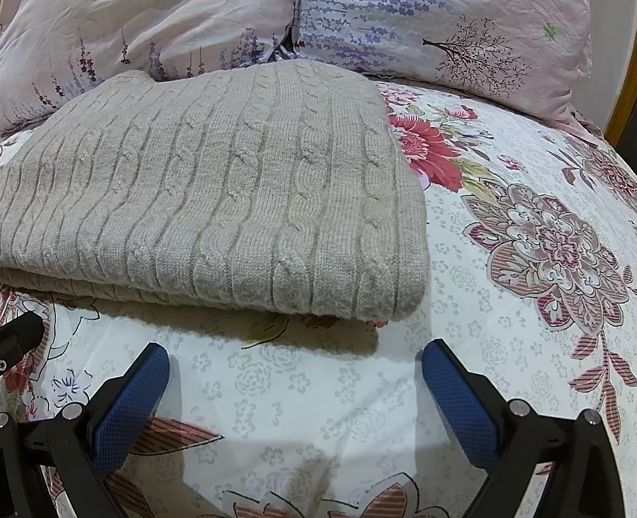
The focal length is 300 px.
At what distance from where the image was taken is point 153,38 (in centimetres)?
23.2

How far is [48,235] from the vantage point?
0.294 feet

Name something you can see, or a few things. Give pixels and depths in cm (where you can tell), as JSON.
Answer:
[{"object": "beige cable-knit sweater", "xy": [218, 198]}, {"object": "floral bedsheet", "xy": [519, 243], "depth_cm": 15.4}]

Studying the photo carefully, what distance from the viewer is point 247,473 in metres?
0.078

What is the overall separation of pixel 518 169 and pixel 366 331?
21.1 cm

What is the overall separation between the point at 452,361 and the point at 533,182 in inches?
8.01

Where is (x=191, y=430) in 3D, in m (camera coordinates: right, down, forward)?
(-0.042, 0.059, 0.085)

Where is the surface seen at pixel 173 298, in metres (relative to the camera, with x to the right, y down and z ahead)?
(-0.055, 0.015, 0.105)

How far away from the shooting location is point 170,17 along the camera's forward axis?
0.222 metres

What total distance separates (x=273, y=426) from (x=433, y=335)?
2.82 inches

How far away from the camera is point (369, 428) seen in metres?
0.091

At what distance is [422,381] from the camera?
0.102 m

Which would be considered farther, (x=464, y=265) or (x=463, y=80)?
(x=463, y=80)

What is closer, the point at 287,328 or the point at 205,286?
the point at 205,286

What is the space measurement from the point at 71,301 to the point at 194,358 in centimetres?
7.6

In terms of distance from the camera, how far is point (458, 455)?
0.276ft

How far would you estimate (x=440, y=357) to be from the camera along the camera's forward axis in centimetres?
9.5
